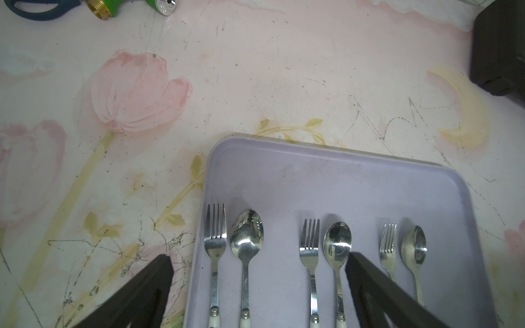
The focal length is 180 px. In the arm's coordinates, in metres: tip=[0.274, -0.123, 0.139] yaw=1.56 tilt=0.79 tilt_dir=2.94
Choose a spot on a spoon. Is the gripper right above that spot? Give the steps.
Spoon: pixel (247, 238)
Spot straight below the gripper: (240, 242)
Error right in the image ≈ 0.007 m
Error up in the image ≈ 0.004 m
Image right, in the arm's axes = (cos(yaw), sin(yaw)) = (cos(1.56), sin(1.56)) = (0.011, 1.000)
Image up, in the arm's axes = (-sin(yaw), cos(yaw)) = (-1.000, 0.011)
Move = error right × image right + error up × image up = 0.007 × (0.011, 1.000) + 0.004 × (-1.000, 0.011) = (-0.004, 0.007) m
Goal = tip + move = (0.274, -0.123) + (-0.004, 0.007) = (0.270, -0.116) m
Distance to move = √((-0.004)² + 0.007²) = 0.008 m
Lined up (within 0.02 m)? 0.008 < 0.02, so yes
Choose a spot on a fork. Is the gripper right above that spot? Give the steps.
Fork: pixel (216, 224)
Spot straight below the gripper: (240, 242)
Error right in the image ≈ -0.027 m
Error up in the image ≈ 0.017 m
Image right, in the arm's axes = (cos(yaw), sin(yaw)) = (cos(1.56), sin(1.56)) = (0.011, 1.000)
Image up, in the arm's axes = (-sin(yaw), cos(yaw)) = (-1.000, 0.011)
Move = error right × image right + error up × image up = -0.027 × (0.011, 1.000) + 0.017 × (-1.000, 0.011) = (-0.017, -0.027) m
Goal = tip + move = (0.274, -0.123) + (-0.017, -0.027) = (0.257, -0.150) m
Distance to move = √((-0.017)² + (-0.027)²) = 0.032 m
Lined up (within 0.02 m)? 0.032 ≥ 0.02, so no
